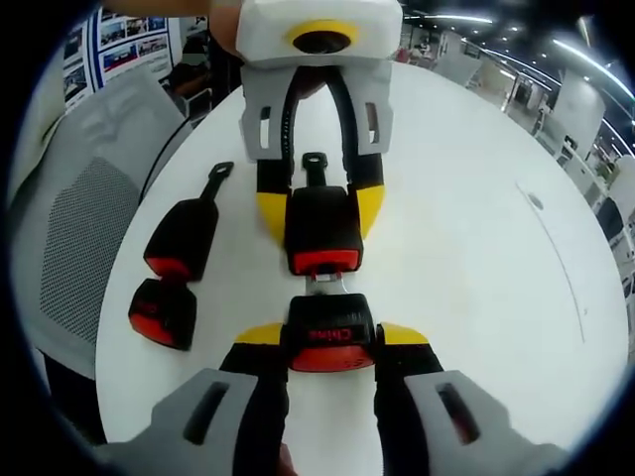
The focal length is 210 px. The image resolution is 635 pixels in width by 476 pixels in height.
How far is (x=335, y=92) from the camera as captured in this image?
0.110m

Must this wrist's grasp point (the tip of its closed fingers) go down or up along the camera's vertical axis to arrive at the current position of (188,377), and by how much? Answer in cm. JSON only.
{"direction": "down", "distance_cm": 3.7}

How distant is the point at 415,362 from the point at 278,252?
130 mm

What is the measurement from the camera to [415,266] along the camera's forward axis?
0.166 meters

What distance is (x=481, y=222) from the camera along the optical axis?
0.662 feet

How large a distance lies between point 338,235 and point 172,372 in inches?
6.40

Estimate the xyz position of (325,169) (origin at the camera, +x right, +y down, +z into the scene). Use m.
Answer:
(0.003, -0.080, 0.232)

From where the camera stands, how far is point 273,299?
145 mm

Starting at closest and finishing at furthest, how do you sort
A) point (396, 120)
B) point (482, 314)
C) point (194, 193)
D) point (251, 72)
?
point (251, 72) < point (482, 314) < point (194, 193) < point (396, 120)

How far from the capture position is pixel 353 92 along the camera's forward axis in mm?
104

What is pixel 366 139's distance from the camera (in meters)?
0.123

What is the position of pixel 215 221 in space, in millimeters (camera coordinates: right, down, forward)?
(-98, -16, 173)

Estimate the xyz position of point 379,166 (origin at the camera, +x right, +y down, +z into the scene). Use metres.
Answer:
(0.038, -0.050, 0.136)

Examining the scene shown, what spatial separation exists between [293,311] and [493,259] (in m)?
0.210

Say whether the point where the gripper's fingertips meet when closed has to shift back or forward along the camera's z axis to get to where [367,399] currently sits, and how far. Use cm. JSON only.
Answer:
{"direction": "back", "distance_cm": 2.1}

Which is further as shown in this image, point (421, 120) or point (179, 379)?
point (421, 120)

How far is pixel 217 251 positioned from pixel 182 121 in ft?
1.045

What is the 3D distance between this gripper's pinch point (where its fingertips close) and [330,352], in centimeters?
2.3

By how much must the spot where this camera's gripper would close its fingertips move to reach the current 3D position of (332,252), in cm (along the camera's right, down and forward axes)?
(0.2, -5.3, 0.7)

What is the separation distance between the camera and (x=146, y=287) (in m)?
0.111

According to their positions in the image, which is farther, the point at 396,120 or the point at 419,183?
the point at 396,120

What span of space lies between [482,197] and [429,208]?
103mm

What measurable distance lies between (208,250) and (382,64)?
0.190 meters

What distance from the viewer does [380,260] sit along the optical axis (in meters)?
0.169

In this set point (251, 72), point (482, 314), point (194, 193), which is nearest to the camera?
point (251, 72)

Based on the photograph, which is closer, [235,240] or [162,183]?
[235,240]

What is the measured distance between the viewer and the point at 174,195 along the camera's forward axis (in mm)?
210
